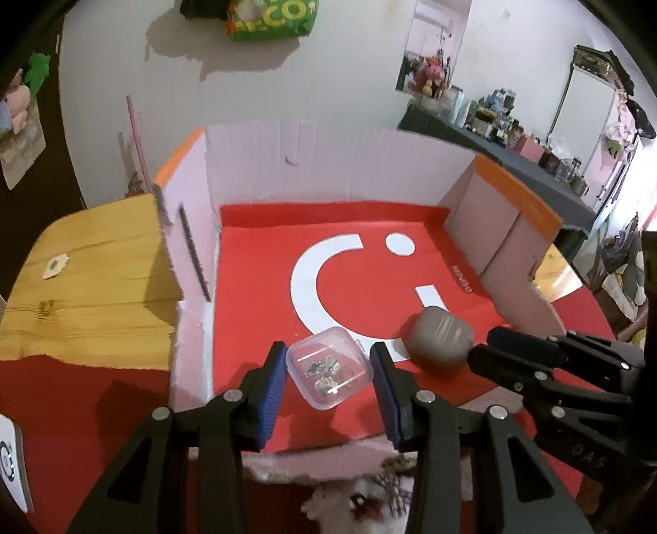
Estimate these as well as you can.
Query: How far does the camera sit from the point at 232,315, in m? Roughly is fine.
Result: ~0.18 meters
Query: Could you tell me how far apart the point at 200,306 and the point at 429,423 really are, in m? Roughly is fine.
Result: ~0.16 meters
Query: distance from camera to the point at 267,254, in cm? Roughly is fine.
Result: ~22 centimeters
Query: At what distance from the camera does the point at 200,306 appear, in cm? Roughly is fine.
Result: ~16 centimeters
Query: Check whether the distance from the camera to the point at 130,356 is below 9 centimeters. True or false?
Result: false
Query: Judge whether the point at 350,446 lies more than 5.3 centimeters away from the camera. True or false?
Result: true
